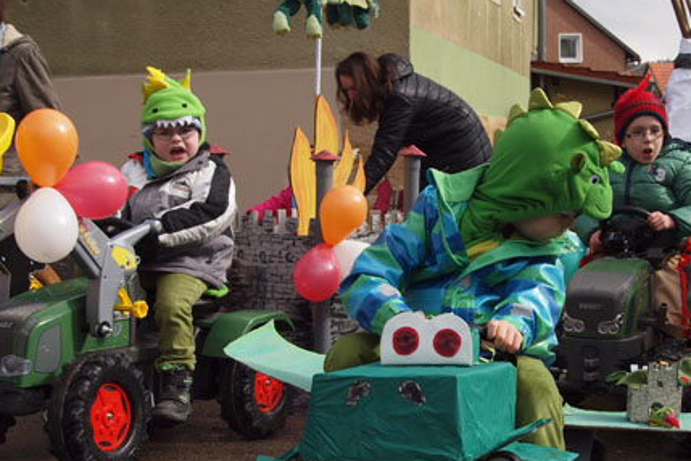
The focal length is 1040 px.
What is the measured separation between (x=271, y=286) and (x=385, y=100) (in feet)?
4.25

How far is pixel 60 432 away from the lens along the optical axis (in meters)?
4.04

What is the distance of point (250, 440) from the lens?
5089mm

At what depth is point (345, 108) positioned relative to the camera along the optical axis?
631 centimetres

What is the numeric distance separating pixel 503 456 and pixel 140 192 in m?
3.18

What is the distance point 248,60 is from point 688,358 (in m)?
7.23

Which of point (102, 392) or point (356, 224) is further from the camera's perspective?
point (356, 224)

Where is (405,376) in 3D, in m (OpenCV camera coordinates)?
(0.13, 0.32, 2.31)

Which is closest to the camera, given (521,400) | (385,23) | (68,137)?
(521,400)

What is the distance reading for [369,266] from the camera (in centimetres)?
299

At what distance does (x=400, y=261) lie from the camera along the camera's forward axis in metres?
3.05

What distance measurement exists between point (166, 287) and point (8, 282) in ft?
2.29

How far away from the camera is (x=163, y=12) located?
10971mm

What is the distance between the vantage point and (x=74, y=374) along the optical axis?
4.15 meters

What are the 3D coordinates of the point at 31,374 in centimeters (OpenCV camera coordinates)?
(-128, 59, 421)

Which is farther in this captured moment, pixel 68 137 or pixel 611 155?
pixel 68 137

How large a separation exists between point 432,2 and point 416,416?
9.41m

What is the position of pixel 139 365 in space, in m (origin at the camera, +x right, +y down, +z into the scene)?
(-0.94, 0.61, 4.74)

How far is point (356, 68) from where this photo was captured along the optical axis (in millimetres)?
6181

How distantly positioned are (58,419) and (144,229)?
3.26 ft

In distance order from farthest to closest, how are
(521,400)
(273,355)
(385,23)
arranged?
(385,23)
(273,355)
(521,400)

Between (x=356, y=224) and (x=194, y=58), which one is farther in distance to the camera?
(x=194, y=58)

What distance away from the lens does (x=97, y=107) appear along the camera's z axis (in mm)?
11254
